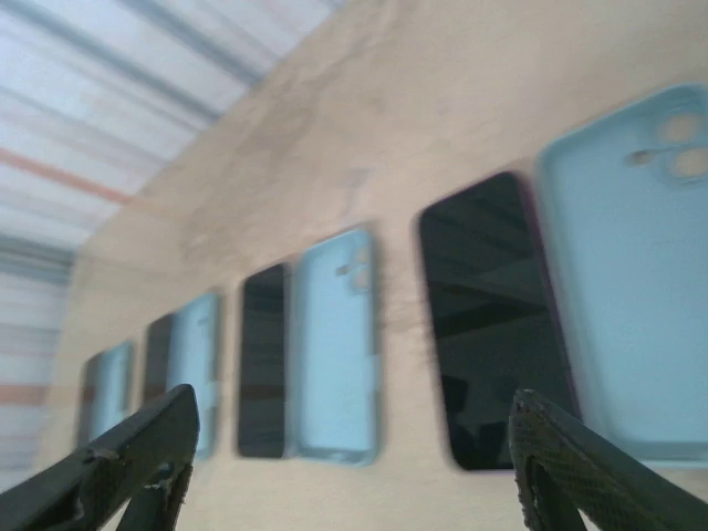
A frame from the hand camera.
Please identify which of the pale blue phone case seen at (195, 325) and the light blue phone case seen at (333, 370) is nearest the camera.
light blue phone case
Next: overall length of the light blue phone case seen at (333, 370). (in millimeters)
152
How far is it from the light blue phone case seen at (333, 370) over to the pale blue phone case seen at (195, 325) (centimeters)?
20.4
